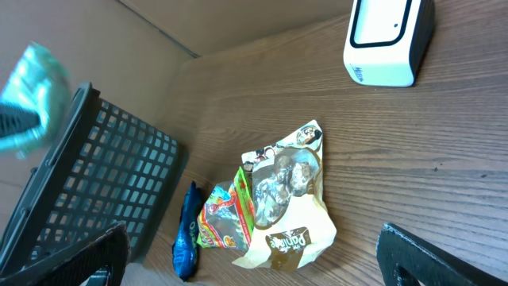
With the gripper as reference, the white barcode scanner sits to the right.
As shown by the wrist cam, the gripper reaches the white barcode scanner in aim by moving up.
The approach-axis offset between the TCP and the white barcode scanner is 0.277 meters.
